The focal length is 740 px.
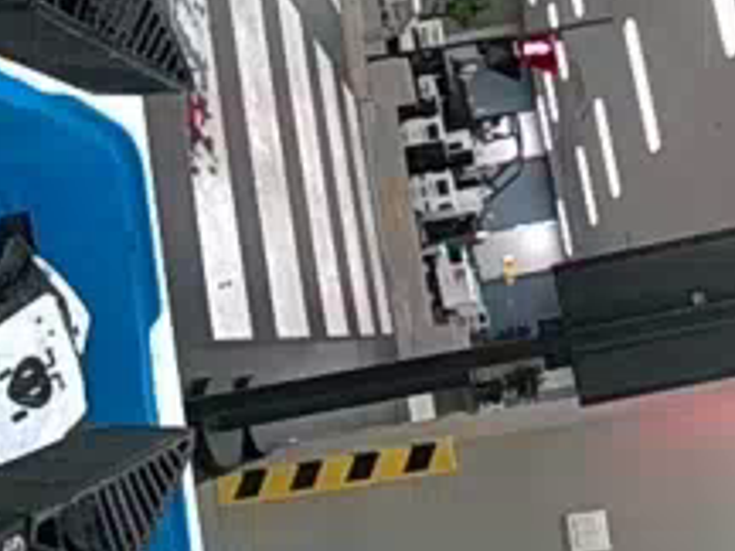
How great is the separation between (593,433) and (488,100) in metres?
6.898

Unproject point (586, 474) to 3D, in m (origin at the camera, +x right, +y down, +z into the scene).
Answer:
(0.696, 0.630, 2.290)

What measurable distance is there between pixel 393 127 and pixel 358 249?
8.060 ft

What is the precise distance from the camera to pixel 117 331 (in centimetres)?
46.2

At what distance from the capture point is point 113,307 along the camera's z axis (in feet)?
1.521

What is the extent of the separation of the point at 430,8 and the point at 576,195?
2654 millimetres

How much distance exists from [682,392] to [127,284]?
2218 millimetres

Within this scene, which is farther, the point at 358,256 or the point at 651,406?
the point at 358,256

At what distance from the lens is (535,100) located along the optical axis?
8.575 metres

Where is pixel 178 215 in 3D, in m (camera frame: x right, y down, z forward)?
(-0.639, -0.207, 2.618)

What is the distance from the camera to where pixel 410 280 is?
24.637ft

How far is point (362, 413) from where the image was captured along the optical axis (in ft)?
15.778

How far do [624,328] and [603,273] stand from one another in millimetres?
162

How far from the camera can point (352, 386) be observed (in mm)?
1706

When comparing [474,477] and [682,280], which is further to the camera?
[474,477]

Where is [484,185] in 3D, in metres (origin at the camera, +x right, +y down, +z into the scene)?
(1.406, -1.073, 8.658)

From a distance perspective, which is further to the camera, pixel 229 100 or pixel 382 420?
pixel 382 420

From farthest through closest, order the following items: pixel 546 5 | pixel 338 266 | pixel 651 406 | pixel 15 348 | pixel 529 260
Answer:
pixel 529 260 > pixel 546 5 > pixel 338 266 > pixel 651 406 > pixel 15 348

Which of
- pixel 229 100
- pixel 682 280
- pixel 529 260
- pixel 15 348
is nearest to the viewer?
pixel 15 348

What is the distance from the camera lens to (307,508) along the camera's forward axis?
247.2 cm

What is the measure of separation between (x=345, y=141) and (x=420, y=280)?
2.148 m

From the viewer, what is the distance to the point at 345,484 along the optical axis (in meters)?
2.447

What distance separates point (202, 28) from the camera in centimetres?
312.4
